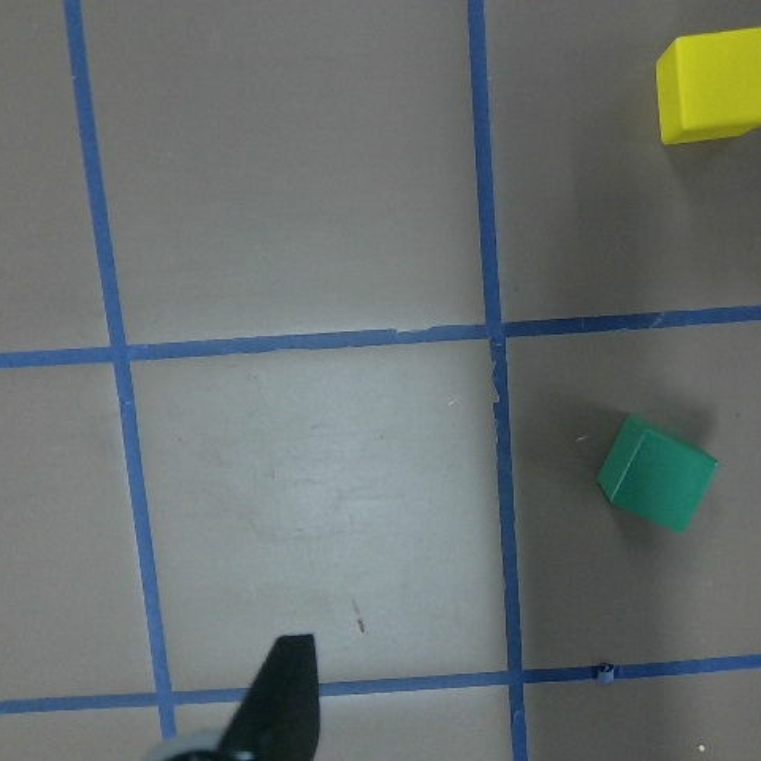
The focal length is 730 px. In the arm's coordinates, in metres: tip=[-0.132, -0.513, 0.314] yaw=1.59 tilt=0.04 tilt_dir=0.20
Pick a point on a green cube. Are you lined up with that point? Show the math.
Green cube: at (655, 476)
Going straight down, the gripper lands at: (494, 400)
Error right in the picture ~ 0.094 m
Error up in the picture ~ -0.038 m
Picture right, in the arm's axes = (cos(yaw), sin(yaw)) = (cos(1.59), sin(1.59)) = (-0.019, 1.000)
Picture up, in the arm's axes = (-sin(yaw), cos(yaw)) = (-1.000, -0.019)
Move = error right * picture right + error up * picture up = 0.094 * (-0.019, 1.000) + (-0.038) * (-1.000, -0.019) = (0.036, 0.095) m
Target = tip + move = (-0.132, -0.513) + (0.036, 0.095) = (-0.096, -0.418) m
Distance to move = sqrt(0.036**2 + 0.095**2) = 0.102 m
Lined up (within 0.02 m)? 0.102 >= 0.02, so no
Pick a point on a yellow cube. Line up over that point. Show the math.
Yellow cube: at (712, 75)
Going straight down, the gripper lands at: (494, 400)
Error right in the picture ~ 0.121 m
Error up in the picture ~ 0.189 m
Picture right, in the arm's axes = (cos(yaw), sin(yaw)) = (cos(1.59), sin(1.59)) = (-0.019, 1.000)
Picture up, in the arm's axes = (-sin(yaw), cos(yaw)) = (-1.000, -0.019)
Move = error right * picture right + error up * picture up = 0.121 * (-0.019, 1.000) + 0.189 * (-1.000, -0.019) = (-0.191, 0.117) m
Target = tip + move = (-0.132, -0.513) + (-0.191, 0.117) = (-0.323, -0.396) m
Distance to move = sqrt((-0.191)**2 + 0.117**2) = 0.224 m
Lined up to begin with (within 0.02 m)? 0.224 >= 0.02, so no
